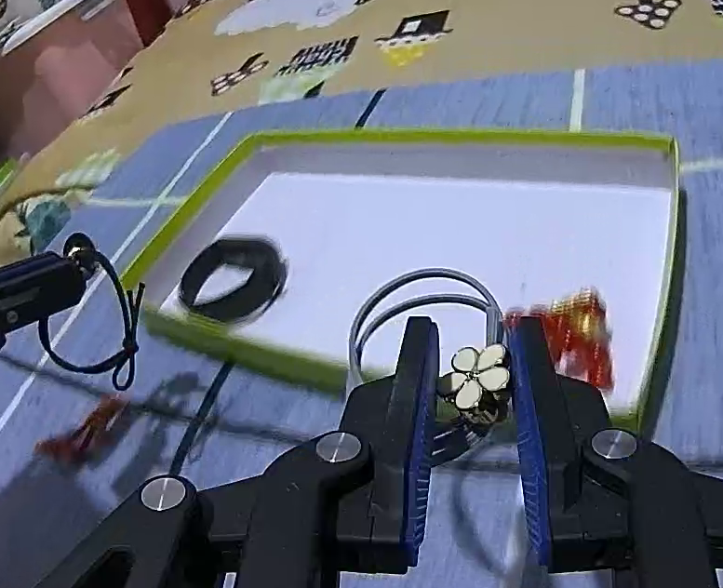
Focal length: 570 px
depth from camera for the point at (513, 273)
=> Close to 263 millimetres.
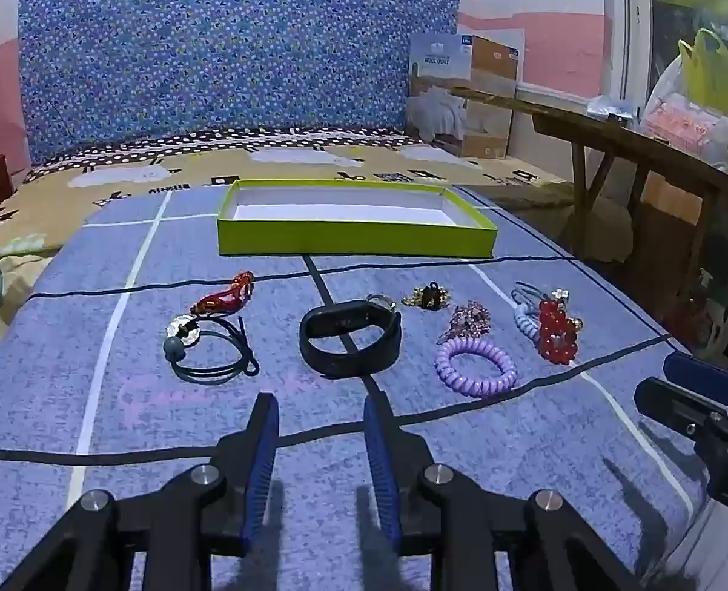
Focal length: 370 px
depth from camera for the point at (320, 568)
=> Close to 112 millimetres.
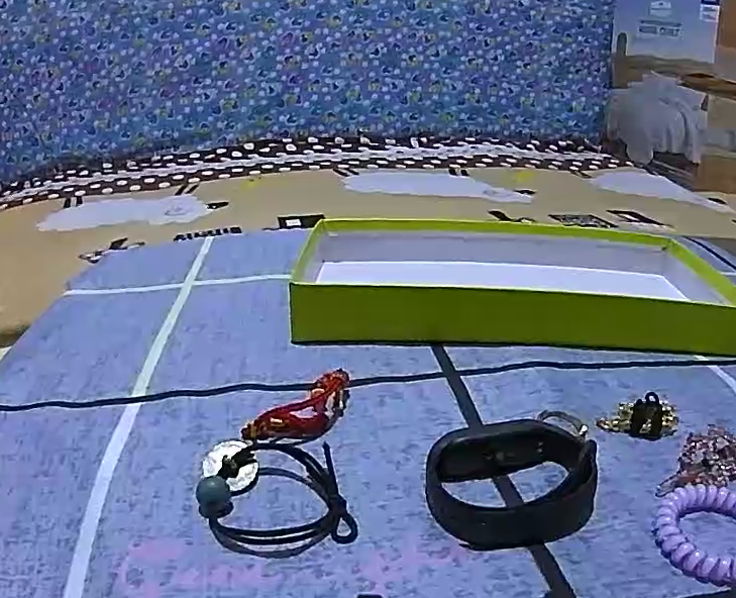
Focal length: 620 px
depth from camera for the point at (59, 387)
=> Close to 305 millimetres.
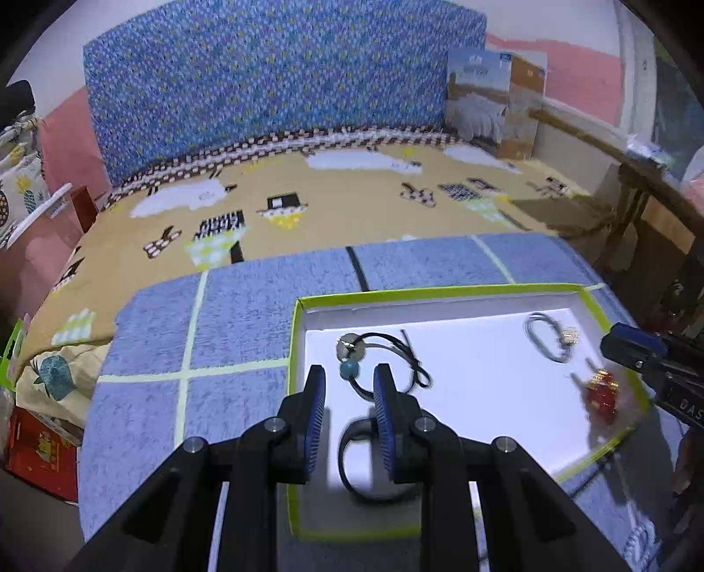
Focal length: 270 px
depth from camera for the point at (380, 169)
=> Close to 692 millimetres.
